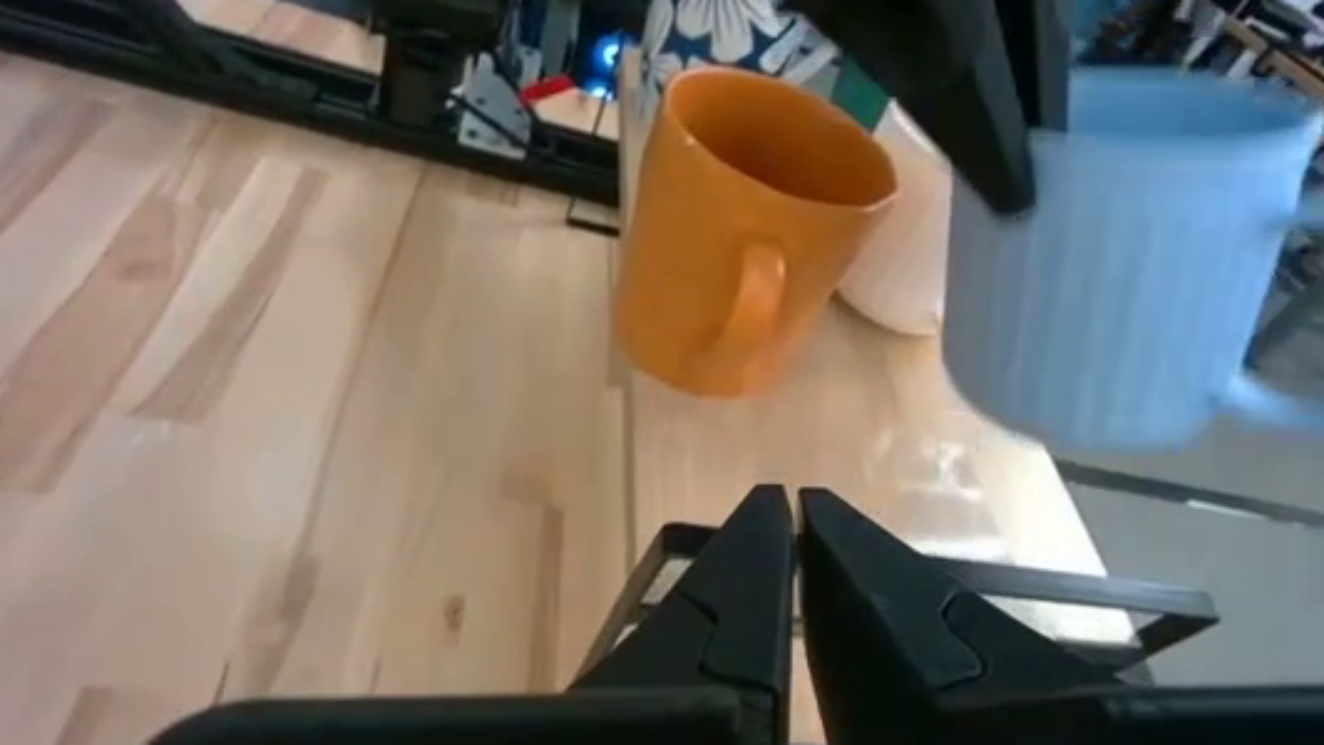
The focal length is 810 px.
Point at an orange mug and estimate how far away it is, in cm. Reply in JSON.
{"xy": [773, 224], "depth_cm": 25.1}
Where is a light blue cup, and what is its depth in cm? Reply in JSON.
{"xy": [1111, 284], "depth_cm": 18.9}
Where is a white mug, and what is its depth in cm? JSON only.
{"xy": [890, 289], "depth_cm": 36.6}
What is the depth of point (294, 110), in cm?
56.7
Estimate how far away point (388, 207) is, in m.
0.55
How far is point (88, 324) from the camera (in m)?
0.40
